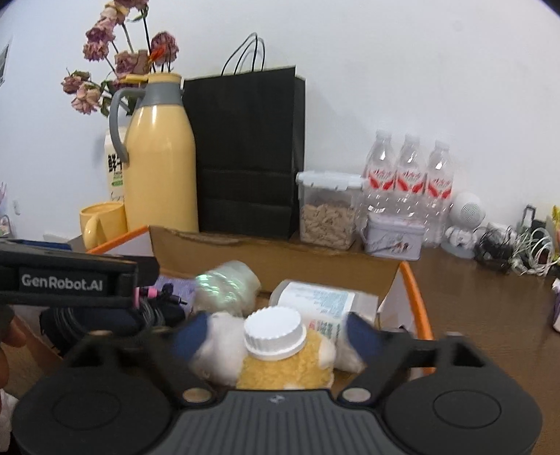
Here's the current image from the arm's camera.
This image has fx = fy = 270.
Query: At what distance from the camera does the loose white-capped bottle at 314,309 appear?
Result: 19.1 cm.
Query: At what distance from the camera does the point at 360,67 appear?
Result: 48.8 cm.
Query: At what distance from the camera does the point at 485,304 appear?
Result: 29.9 cm.
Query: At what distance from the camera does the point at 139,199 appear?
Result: 41.1 cm.
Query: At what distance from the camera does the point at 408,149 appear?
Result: 49.6 cm.
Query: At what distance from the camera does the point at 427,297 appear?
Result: 32.3 cm.
